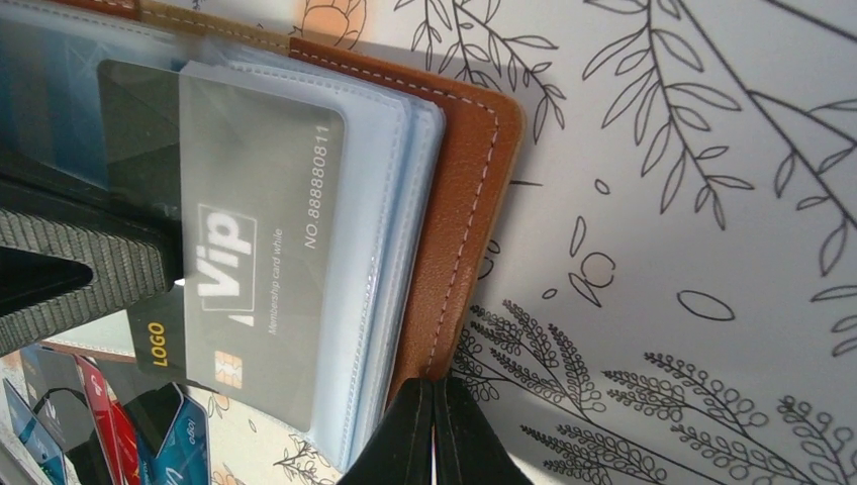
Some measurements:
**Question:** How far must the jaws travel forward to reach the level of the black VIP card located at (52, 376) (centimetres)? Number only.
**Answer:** 11.0

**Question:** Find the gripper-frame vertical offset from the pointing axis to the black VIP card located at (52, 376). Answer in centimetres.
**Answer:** 9.8 down

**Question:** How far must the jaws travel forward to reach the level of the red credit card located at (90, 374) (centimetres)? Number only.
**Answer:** 8.6

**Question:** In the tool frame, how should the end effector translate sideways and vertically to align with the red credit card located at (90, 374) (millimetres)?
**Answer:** 170 to the left / 74 down

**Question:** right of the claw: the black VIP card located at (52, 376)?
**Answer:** No

